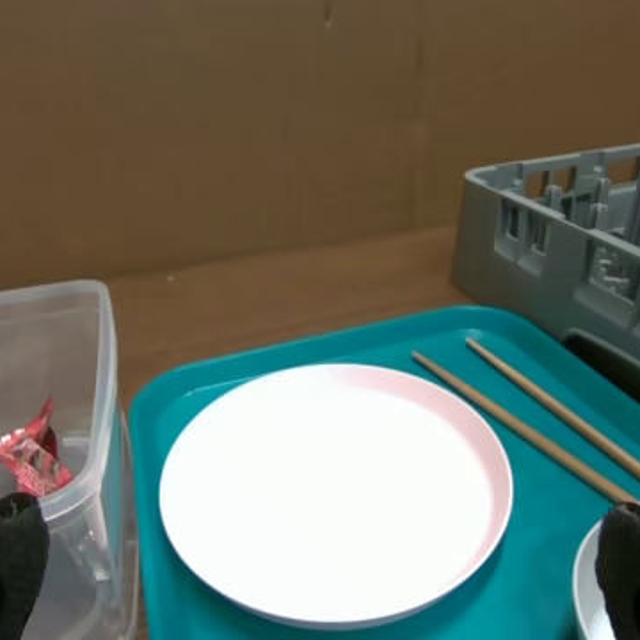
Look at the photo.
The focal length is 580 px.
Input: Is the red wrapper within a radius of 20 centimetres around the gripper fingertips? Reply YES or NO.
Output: NO
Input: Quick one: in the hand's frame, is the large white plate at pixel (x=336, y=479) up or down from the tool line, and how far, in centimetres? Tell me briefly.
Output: Move 14.9 centimetres down.
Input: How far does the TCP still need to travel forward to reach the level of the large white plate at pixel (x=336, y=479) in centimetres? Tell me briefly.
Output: Something like 18.2 centimetres.
